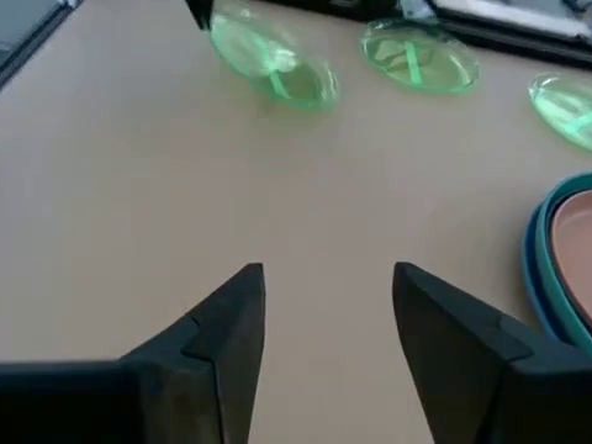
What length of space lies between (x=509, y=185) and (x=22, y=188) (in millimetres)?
411

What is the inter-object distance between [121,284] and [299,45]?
35.2 cm

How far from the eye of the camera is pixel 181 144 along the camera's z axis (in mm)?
338

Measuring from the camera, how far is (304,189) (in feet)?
1.085

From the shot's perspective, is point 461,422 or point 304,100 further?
point 304,100

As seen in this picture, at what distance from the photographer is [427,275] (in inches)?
3.83

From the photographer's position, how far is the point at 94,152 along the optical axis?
315mm

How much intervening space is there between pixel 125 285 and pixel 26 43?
29.6 cm

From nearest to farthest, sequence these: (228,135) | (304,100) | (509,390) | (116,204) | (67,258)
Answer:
(509,390) < (67,258) < (116,204) < (228,135) < (304,100)

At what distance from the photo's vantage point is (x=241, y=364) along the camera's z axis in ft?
0.245

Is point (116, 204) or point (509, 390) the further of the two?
point (116, 204)

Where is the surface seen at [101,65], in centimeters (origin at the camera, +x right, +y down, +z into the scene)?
(-18.8, -15.1, 38.3)

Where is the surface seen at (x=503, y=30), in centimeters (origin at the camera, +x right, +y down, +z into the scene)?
(30.0, -27.7, 58.2)

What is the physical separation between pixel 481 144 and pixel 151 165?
12.74 inches

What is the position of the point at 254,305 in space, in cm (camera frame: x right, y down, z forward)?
(-0.9, 1.8, 8.5)

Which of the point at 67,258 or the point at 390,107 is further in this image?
the point at 390,107

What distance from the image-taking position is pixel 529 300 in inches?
11.91

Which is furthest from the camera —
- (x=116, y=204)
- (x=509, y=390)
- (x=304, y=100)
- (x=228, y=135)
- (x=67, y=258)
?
(x=304, y=100)

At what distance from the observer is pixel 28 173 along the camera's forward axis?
0.954ft

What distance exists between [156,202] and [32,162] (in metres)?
0.100

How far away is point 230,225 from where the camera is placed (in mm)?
295

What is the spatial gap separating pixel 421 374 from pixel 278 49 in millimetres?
395

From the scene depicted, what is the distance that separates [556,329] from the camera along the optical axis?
0.270 m
